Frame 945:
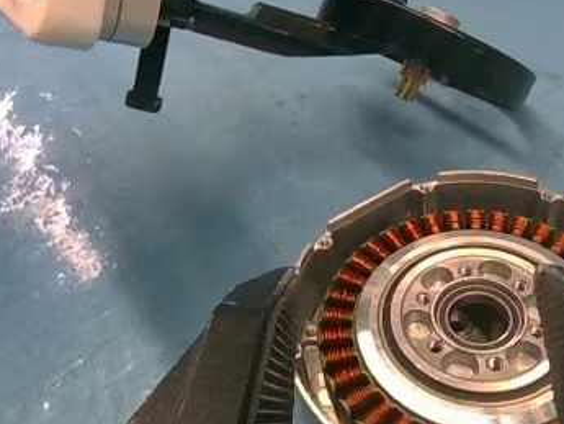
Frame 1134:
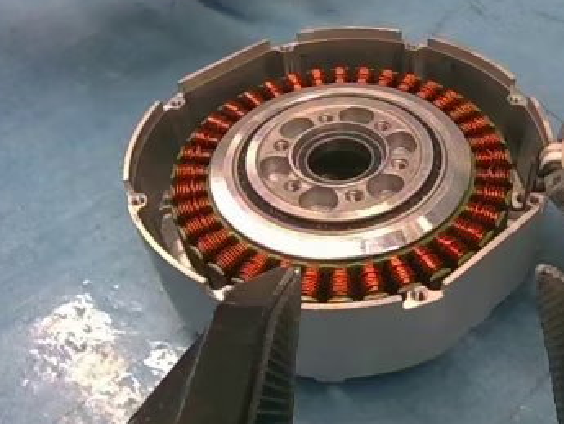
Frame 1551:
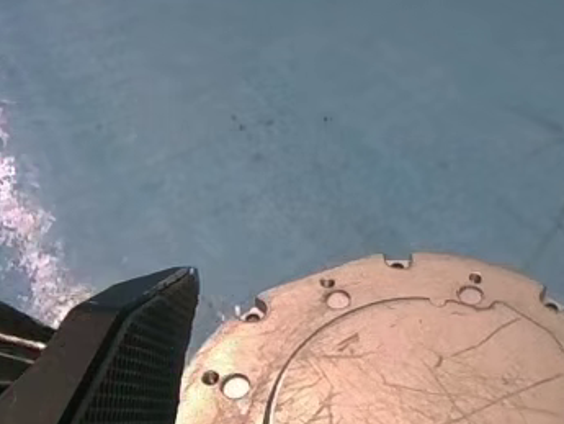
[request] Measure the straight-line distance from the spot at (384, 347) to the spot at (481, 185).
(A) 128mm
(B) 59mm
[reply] (A) 128mm
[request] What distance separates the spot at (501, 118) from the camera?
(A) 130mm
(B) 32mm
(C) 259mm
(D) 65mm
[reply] (C) 259mm
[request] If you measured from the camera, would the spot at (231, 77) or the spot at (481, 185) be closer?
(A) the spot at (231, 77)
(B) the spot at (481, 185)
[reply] (B) the spot at (481, 185)
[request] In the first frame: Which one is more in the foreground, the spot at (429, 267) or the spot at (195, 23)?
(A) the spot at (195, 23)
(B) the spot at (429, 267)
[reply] (B) the spot at (429, 267)
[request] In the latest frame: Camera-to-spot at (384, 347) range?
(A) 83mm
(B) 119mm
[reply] (B) 119mm
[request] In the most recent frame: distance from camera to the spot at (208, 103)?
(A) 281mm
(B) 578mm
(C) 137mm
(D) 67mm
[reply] (A) 281mm
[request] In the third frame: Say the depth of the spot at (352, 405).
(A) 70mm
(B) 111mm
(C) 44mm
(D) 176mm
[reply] (B) 111mm
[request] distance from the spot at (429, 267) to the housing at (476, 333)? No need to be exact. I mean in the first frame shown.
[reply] 21mm
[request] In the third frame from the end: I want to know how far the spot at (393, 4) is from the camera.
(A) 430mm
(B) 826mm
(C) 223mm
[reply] (C) 223mm
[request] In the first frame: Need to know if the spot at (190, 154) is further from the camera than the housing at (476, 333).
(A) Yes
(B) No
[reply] (A) Yes
